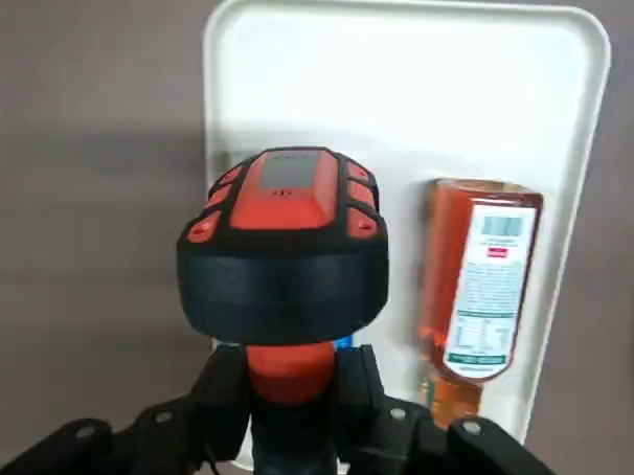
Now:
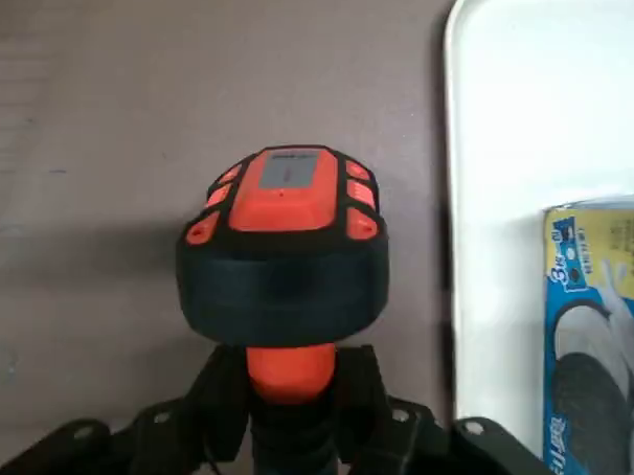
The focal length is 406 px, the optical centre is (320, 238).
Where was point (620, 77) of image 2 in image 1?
[334, 80]
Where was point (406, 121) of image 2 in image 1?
[187, 96]
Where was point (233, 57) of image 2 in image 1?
[65, 36]
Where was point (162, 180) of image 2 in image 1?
[20, 121]
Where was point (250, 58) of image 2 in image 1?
[77, 38]
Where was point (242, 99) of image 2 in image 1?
[73, 69]
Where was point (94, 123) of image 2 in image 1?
out of view
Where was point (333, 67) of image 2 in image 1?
[136, 52]
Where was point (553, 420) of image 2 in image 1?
hidden
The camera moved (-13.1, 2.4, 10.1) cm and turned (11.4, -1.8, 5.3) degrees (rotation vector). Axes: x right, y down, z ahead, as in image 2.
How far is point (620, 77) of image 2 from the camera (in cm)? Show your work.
In image 1: (334, 80)
Lens distortion: small
Without the rotation = (334, 80) rotated by (-11.4, 1.8, -5.3) degrees = (335, 166)
Disparity in x = 335 − 620 = -285 px
Pixels from centre = 335 − 320 = 15 px
Depth = (focal length × move right − pixels from centre × move ahead) / disparity = (406 × (-13.1) − 15 × 10.1) / (-285) = (-5318.6 − 151.5) / (-285) = -5470.1 / (-285) = 19.2 cm
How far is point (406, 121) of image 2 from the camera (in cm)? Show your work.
In image 1: (187, 96)
Lens distortion: small
Without the rotation = (187, 96) rotated by (-11.4, 1.8, -5.3) degrees = (198, 194)
Disparity in x = 198 − 406 = -208 px
Pixels from centre = 198 − 320 = -122 px
Depth = (focal length × move right − pixels from centre × move ahead) / disparity = (406 × (-13.1) − (-122) × 10.1) / (-208) = (-5318.6 − (-1232.2)) / (-208) = -4086.4 / (-208) = 19.6 cm
